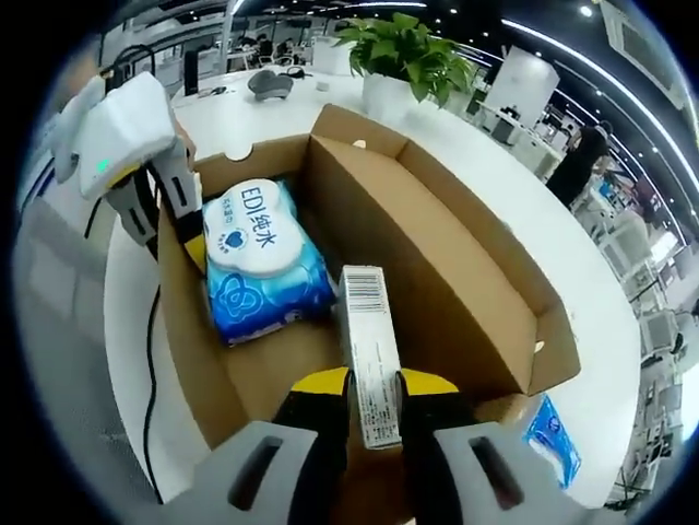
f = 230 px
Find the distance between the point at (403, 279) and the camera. 16.0 cm.
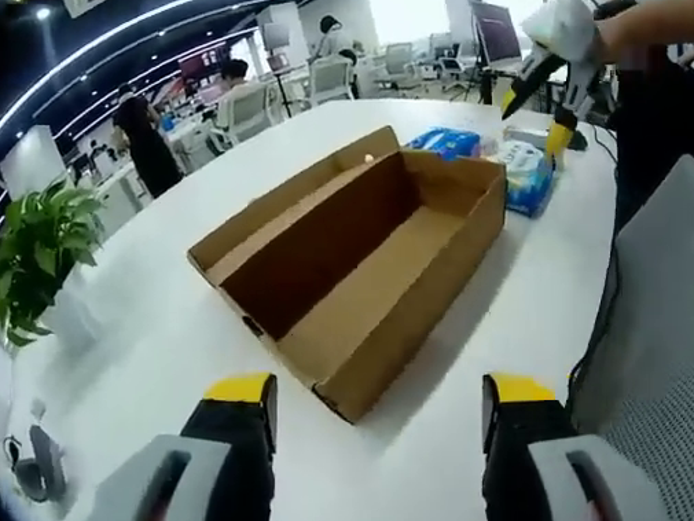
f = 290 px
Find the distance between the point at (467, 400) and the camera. 20.6 cm.
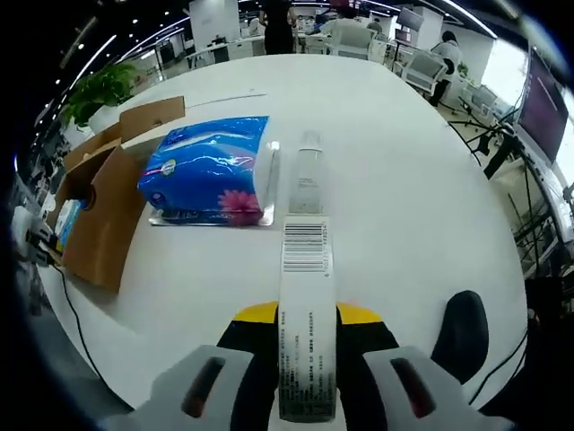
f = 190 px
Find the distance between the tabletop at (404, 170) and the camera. 21.7 cm.
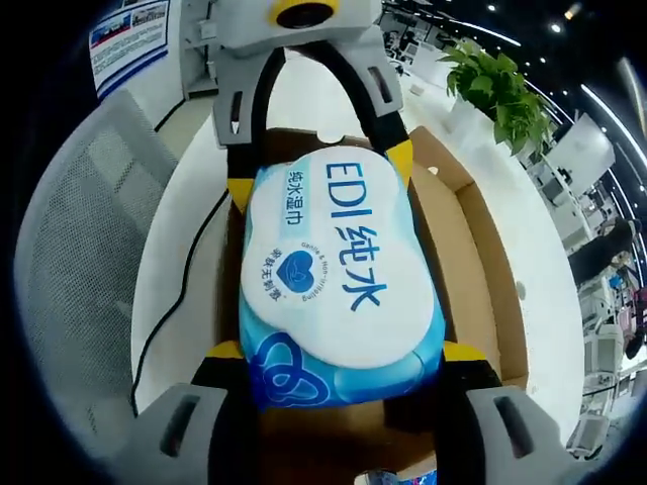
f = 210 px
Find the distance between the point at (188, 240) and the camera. 19.6 cm.
